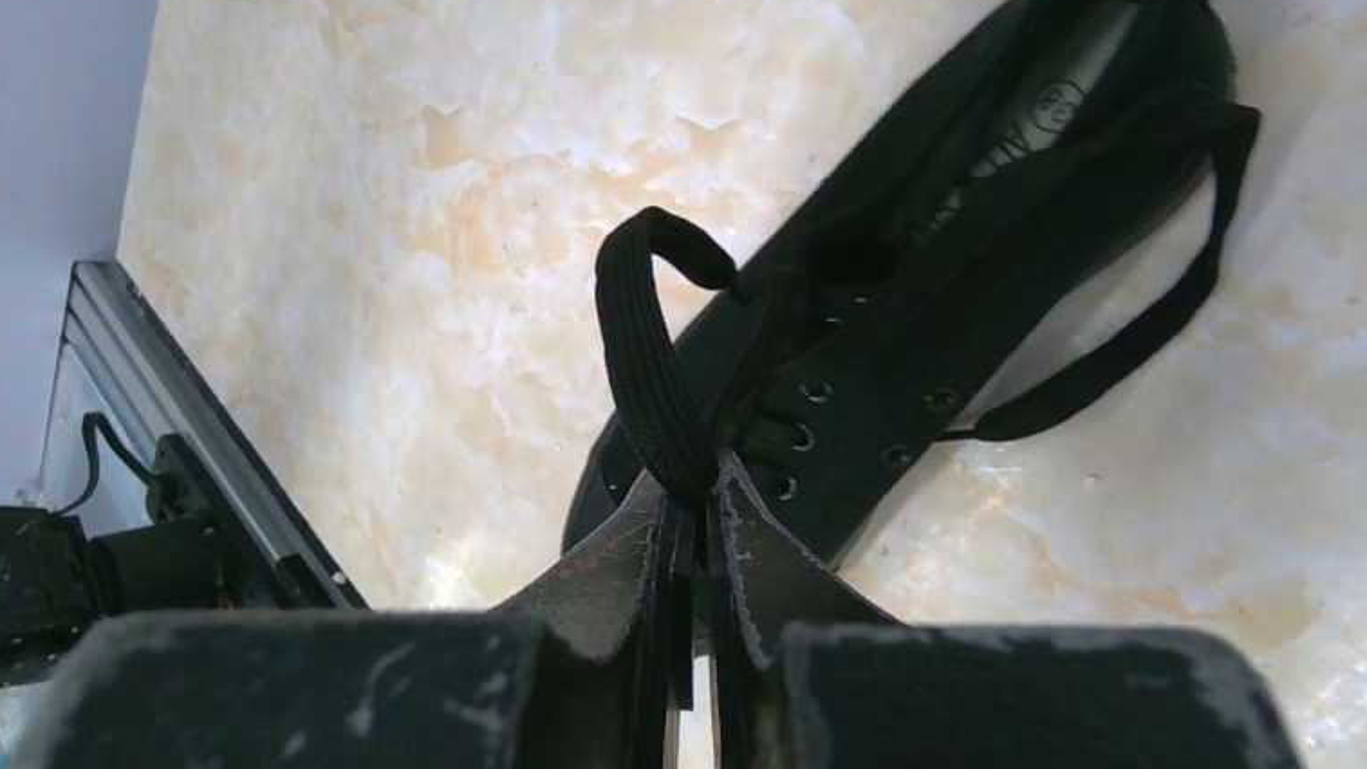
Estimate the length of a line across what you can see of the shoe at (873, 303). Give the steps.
Real span ~ 21.7 cm
Opposite edges: (575, 498), (1233, 69)
Apparent span = sqrt((1233 - 575)**2 + (498 - 69)**2) = 785 px
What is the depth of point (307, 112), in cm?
42.2
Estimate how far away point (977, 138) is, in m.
0.180
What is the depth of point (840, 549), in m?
0.226
